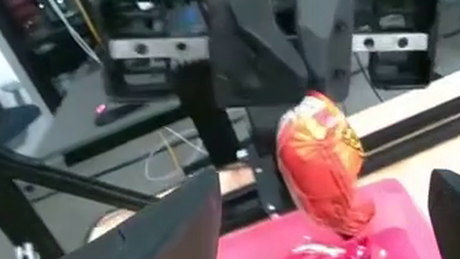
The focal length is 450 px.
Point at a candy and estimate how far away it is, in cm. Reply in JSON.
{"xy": [321, 170], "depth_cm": 16.4}
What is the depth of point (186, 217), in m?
0.078
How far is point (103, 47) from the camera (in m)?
0.228
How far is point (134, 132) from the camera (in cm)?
102.9
